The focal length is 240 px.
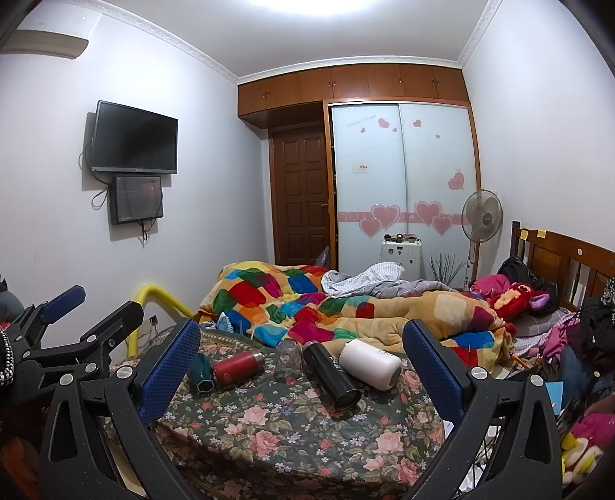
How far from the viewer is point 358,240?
7.902ft

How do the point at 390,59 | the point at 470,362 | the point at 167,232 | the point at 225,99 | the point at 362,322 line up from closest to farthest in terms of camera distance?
the point at 470,362 → the point at 362,322 → the point at 167,232 → the point at 390,59 → the point at 225,99

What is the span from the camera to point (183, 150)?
1674mm

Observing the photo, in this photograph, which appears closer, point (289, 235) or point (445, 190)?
point (445, 190)

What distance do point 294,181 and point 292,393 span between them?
113.50 inches

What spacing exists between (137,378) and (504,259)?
87.06 inches

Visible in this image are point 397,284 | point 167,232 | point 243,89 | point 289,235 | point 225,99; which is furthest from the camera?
point 289,235

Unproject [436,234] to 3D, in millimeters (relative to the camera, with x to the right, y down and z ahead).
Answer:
(1277, -159, 2141)

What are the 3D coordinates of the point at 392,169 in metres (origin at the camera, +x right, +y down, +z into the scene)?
(0.831, -0.783, 2.170)

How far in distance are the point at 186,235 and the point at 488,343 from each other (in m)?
2.04

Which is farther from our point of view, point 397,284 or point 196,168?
point 196,168

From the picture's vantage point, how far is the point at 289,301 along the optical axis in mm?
1198

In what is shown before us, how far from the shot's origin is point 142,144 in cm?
118.7

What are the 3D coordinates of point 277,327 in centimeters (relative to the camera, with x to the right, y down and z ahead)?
(-12.3, 31.3, 94.3)

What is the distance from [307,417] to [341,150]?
7.627ft

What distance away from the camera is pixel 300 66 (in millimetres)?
2107

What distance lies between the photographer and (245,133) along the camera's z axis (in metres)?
2.65

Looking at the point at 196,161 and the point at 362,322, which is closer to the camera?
the point at 362,322

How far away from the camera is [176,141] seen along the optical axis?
149.5cm

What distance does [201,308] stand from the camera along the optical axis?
1.12 metres

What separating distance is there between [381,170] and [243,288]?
5.871 ft

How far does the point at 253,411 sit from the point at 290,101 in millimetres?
2685

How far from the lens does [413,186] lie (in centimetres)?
213.8
